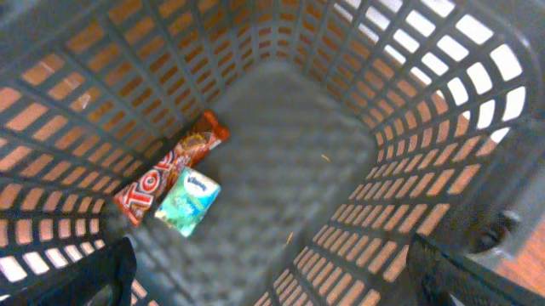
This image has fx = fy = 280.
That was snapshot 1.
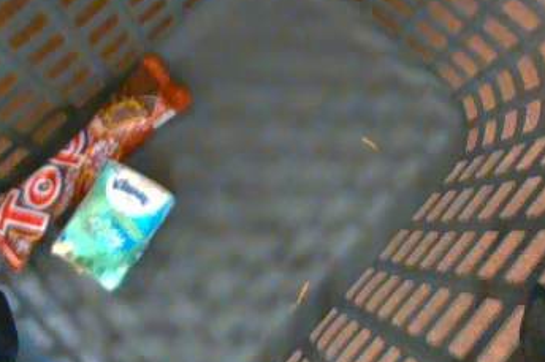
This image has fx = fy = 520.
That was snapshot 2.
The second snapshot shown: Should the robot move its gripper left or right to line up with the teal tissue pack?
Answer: left
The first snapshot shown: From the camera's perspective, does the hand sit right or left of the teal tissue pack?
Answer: right
